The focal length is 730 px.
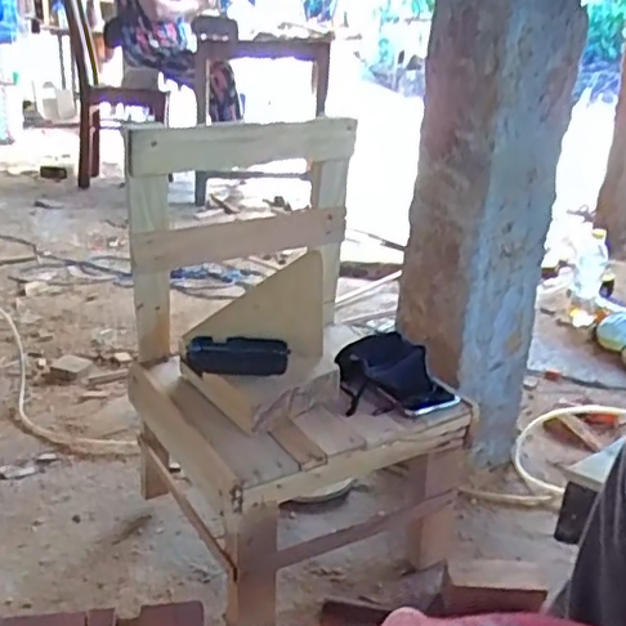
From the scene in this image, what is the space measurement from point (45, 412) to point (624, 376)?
1165mm

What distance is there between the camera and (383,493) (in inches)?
41.04

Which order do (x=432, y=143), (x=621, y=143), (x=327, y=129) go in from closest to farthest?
1. (x=327, y=129)
2. (x=432, y=143)
3. (x=621, y=143)

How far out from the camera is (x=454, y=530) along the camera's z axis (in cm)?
101.6

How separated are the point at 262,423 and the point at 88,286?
1.460 m

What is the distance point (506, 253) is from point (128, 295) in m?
1.241

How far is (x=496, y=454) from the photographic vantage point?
116.0 centimetres

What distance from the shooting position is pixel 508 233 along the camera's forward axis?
1026 mm

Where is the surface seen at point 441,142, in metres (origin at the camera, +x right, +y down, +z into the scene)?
(0.176, -0.235, 1.038)

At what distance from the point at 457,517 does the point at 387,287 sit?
1174 mm

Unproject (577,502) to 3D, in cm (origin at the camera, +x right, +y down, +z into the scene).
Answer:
(25.1, 18.1, 69.6)

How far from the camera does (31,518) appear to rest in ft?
3.246

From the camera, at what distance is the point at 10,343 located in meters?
1.630

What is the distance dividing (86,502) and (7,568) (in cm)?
16.3

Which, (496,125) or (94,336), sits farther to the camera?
(94,336)

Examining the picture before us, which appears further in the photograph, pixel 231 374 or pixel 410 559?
pixel 410 559

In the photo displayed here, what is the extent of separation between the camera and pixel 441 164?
40.71 inches

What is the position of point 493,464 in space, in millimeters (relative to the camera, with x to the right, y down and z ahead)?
(286, 240, 1156)

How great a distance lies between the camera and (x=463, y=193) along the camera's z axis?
3.291 feet

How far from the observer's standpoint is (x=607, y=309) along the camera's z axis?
1870 mm

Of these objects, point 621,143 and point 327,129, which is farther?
point 621,143

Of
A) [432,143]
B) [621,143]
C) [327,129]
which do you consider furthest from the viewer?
[621,143]

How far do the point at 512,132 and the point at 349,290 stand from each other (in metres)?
1.143
